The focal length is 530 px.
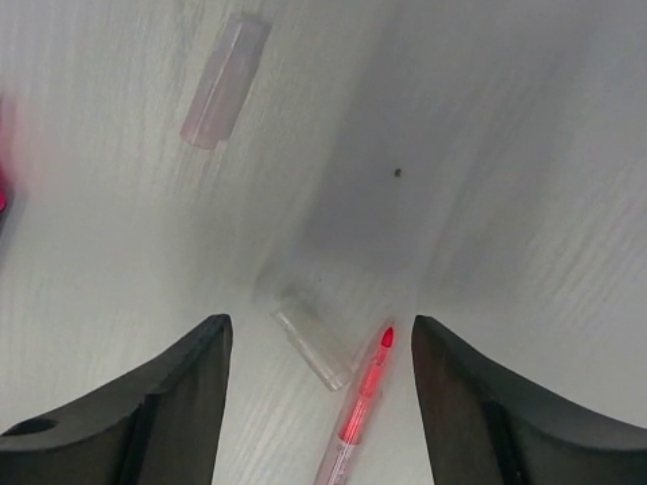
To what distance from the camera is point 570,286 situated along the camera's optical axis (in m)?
0.15

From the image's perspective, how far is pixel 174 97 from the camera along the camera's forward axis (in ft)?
0.46

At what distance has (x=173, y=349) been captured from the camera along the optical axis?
113 millimetres

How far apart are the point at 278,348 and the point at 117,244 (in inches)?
2.36

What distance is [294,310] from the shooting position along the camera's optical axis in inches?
6.49

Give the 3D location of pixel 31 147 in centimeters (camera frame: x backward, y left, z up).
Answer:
(-15.2, 8.4, 2.7)

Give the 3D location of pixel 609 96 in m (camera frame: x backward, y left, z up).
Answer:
(-0.126, -0.069, 0.035)

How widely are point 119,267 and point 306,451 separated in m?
0.09

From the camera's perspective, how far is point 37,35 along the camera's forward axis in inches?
5.40

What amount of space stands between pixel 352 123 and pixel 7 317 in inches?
5.42

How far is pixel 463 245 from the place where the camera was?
148 mm

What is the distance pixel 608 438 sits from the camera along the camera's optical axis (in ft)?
0.21

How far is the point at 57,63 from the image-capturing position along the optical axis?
0.459 ft

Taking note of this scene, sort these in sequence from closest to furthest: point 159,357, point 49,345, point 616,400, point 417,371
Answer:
point 159,357, point 417,371, point 616,400, point 49,345

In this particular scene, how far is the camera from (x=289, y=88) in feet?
0.44

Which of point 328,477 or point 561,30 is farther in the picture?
point 328,477

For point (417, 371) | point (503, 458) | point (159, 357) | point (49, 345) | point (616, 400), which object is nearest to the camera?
point (503, 458)

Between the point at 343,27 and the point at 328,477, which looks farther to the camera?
the point at 328,477

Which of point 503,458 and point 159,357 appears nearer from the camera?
point 503,458

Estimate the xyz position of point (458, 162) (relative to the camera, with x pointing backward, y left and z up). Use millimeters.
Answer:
(-138, -35, 21)

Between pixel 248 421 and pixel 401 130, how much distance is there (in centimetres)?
11.7

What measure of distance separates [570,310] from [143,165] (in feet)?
0.43

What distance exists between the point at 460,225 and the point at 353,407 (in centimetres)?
7.5
